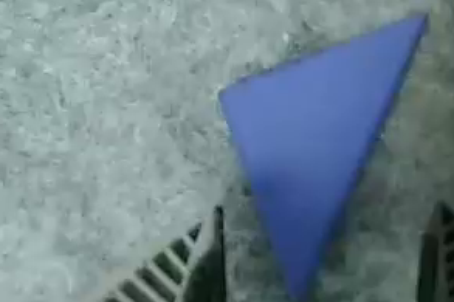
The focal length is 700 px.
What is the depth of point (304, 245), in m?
0.12
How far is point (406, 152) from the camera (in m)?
0.13
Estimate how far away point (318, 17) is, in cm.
13.6
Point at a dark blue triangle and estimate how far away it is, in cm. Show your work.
Pixel: (315, 133)
Edges: (220, 93), (368, 159)
Size in pixels = √((368 − 220)² + (159 − 93)²) = 162 px
Real size ≈ 2.9 cm
Distance = focal length × real size / size in pixels = 700 × 2.9 / 162 = 12.5 cm
